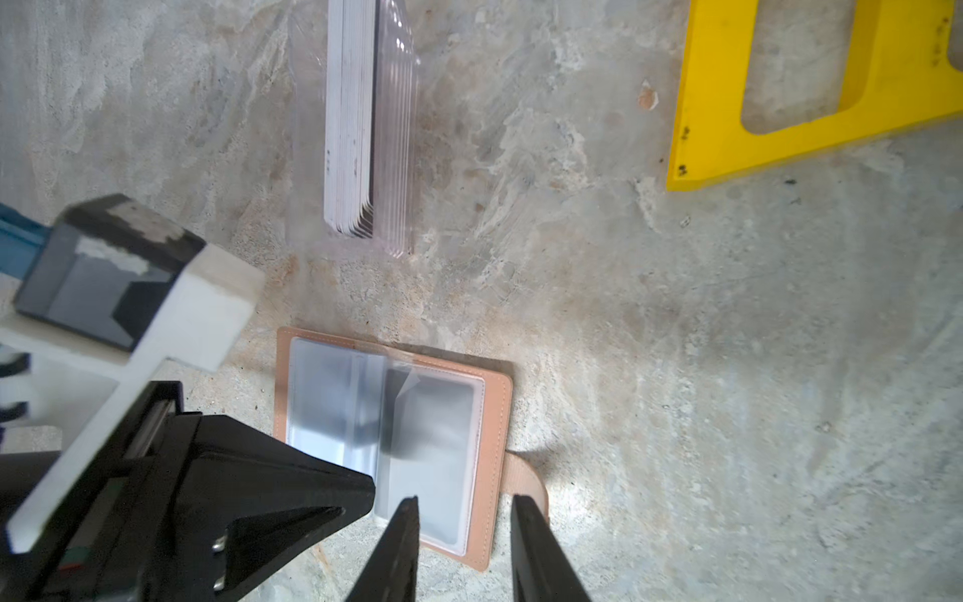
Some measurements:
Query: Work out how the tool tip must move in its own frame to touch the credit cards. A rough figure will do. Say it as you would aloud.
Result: left forty millimetres; up ninety-four millimetres; forward eighty-one millimetres
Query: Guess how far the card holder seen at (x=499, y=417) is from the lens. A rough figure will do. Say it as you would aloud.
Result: one hundred eighty millimetres
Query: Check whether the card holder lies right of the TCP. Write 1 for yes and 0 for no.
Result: 1
